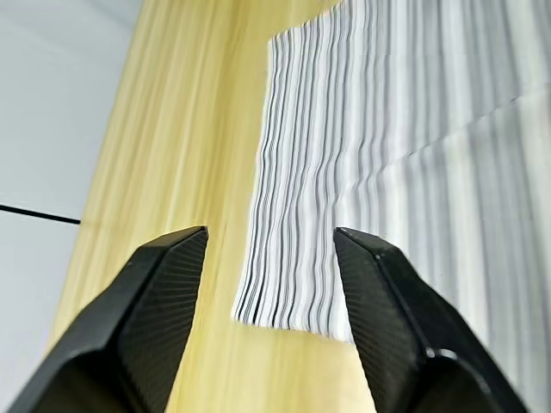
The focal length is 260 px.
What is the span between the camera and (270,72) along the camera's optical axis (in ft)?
1.00

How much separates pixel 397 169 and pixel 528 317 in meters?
0.11

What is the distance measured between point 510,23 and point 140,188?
521 millimetres

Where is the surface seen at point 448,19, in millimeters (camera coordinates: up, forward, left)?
(139, 177, -117)

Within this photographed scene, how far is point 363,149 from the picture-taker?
19.9 cm

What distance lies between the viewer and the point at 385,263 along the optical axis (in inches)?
2.58

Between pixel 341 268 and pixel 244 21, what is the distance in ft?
1.38

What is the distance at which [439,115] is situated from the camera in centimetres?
16.8

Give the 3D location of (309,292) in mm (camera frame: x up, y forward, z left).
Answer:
(-56, 205, -25)

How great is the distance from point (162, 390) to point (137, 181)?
52.1 cm

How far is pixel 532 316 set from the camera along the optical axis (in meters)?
0.12

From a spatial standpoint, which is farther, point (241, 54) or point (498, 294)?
point (241, 54)

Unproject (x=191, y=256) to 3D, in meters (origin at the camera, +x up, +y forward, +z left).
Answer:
(-0.012, 0.086, 0.028)

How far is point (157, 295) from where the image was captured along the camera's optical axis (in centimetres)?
6.3

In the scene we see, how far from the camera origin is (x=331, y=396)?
17.4 centimetres

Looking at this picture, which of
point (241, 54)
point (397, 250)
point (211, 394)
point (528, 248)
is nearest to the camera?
point (397, 250)

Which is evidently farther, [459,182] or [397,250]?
[459,182]

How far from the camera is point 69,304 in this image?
24.43 inches

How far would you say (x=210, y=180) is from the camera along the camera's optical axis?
33.7 centimetres

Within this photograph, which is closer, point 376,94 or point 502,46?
point 502,46

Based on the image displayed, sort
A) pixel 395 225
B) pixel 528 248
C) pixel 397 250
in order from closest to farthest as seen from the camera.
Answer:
pixel 397 250 < pixel 528 248 < pixel 395 225

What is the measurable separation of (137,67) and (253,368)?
818mm

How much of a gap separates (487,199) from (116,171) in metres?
0.69
